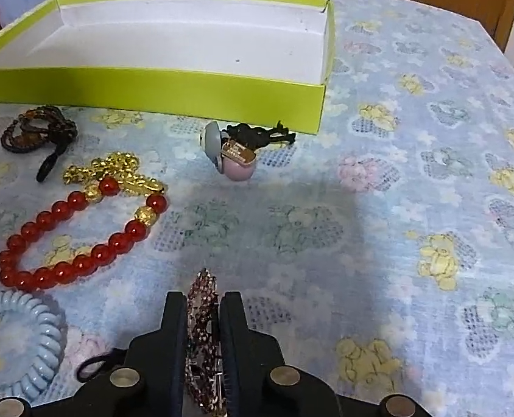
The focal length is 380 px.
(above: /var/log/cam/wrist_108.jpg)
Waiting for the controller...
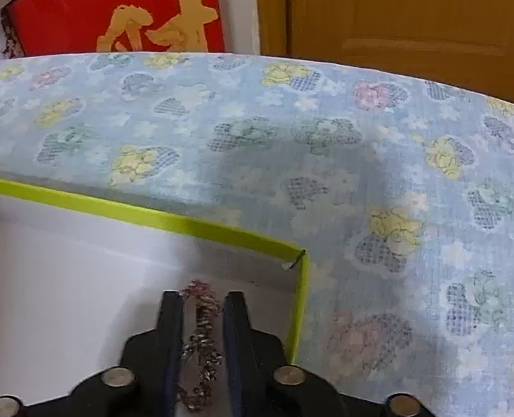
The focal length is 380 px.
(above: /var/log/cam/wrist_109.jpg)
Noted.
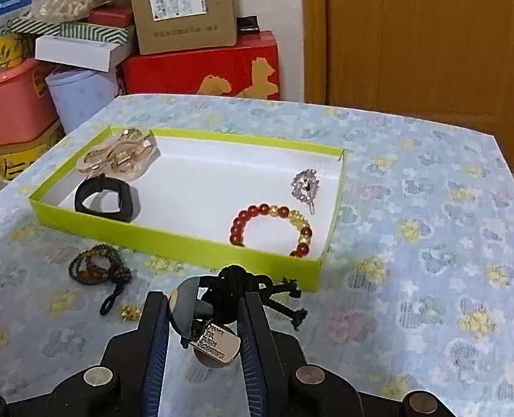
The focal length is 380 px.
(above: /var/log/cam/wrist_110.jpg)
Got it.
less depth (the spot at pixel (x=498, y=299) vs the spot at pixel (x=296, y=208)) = the spot at pixel (x=498, y=299)
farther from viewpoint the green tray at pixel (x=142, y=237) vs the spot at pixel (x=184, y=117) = the spot at pixel (x=184, y=117)
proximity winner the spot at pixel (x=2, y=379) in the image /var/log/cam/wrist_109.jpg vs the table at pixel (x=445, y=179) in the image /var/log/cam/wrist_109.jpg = the spot at pixel (x=2, y=379) in the image /var/log/cam/wrist_109.jpg
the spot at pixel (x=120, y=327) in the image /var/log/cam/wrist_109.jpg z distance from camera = 13.4 centimeters
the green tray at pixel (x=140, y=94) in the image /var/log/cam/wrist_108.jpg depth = 20.7 centimeters
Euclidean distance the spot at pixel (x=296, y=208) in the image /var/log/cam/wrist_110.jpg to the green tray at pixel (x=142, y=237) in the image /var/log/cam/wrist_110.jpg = 13.7 centimeters
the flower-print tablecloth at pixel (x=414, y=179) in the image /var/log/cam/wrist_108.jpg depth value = 19.1 centimeters
